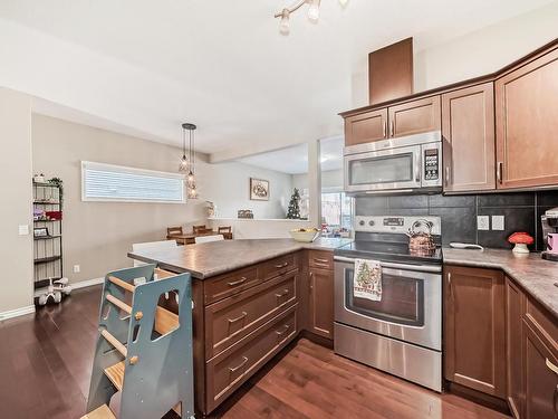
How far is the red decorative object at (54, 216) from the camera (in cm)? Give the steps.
Opposite edges: (45, 215), (62, 215)
Real span ~ 24.5 cm
Apparent span = 62 - 45 = 17 px
Focal length ~ 240 px
Distance from the camera = focal length * real span / apparent span = 240 * 24.5 / 17 = 345.9 cm
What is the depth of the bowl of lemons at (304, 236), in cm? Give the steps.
Opposite edges: (290, 233), (319, 233)
Real span ~ 30.5 cm
Apparent span = 319 - 290 = 29 px
Distance from the camera = focal length * real span / apparent span = 240 * 30.5 / 29 = 252.4 cm
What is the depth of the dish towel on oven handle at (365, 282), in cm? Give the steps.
Opposite edges: (368, 259), (368, 300)
Real span ~ 31.0 cm
Apparent span = 300 - 259 = 41 px
Distance from the camera = focal length * real span / apparent span = 240 * 31.0 / 41 = 181.5 cm
